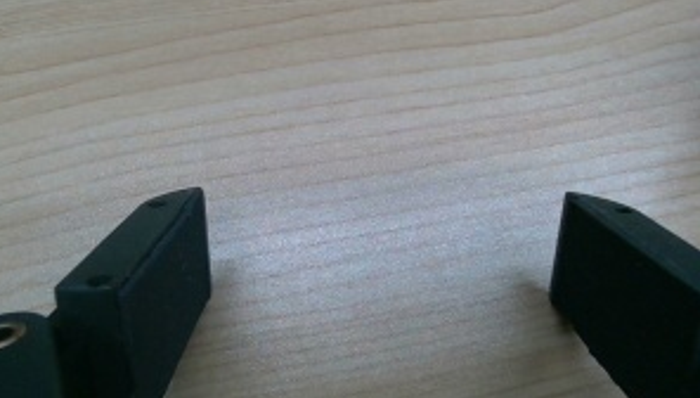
The depth offset of the spot at (386, 259) relative to the spot at (202, 221) is 2.4 cm.
The camera is separated from the spot at (308, 197) by 11.7 cm.
The distance separating the spot at (682, 294) and the spot at (143, 58) is roughly 12.9 cm.
The distance of the spot at (34, 342) from the spot at (502, 95) is about 11.5 cm.
The camera depth at the spot at (682, 294) is 6.5 cm.
The distance from the camera to the spot at (502, 95) comes out to 13.3 cm.
From the viewpoint of this photo, the spot at (34, 342) is 5.5 cm away.
The estimated depth of the spot at (143, 58) from the camera is 13.5 cm.
